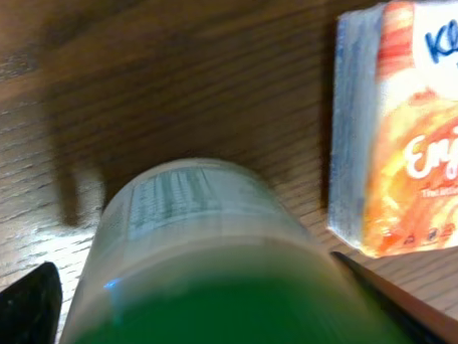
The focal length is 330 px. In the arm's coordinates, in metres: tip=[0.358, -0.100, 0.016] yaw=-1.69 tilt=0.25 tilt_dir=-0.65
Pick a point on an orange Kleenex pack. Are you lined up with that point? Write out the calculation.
Orange Kleenex pack: pixel (419, 194)
Where the gripper would land: (175, 247)
Offset right in the image ≈ 0.067 m
Offset up in the image ≈ 0.027 m
Image right, in the arm's axes = (cos(yaw), sin(yaw)) = (cos(-1.69), sin(-1.69)) = (-0.119, -0.993)
Image up, in the arm's axes = (-sin(yaw), cos(yaw)) = (0.993, -0.119)
Move = offset right × image right + offset up × image up = 0.067 × (-0.119, -0.993) + 0.027 × (0.993, -0.119) = (0.019, -0.070) m
Goal = tip + move = (0.358, -0.100) + (0.019, -0.070) = (0.377, -0.170) m
Length of the move = √(0.019² + (-0.070)²) = 0.073 m
Lined up (within 0.02 m)? 0.073 ≥ 0.02, so no
